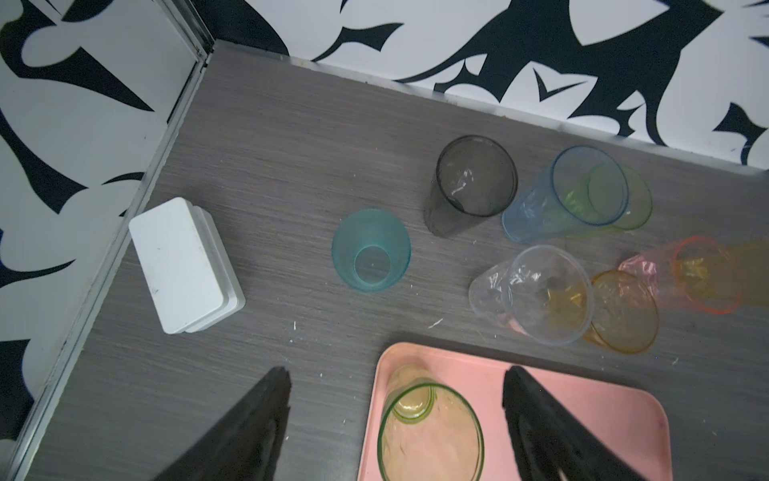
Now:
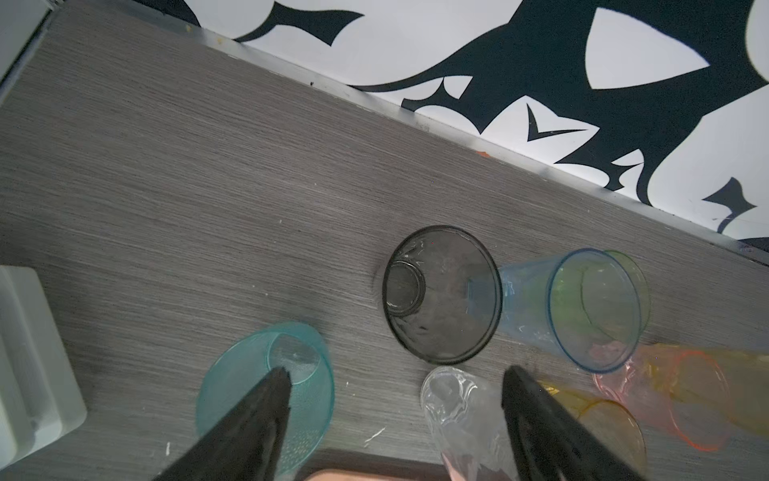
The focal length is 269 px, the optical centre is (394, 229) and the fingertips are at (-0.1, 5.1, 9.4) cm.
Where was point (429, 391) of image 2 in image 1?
[475, 293]
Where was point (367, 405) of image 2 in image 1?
[427, 302]
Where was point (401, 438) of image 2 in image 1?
[456, 327]
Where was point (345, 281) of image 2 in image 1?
[403, 214]
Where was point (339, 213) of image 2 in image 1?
[395, 167]
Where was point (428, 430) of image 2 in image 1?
[476, 321]
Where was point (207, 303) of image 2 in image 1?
[311, 231]
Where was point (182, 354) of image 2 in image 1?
[299, 264]
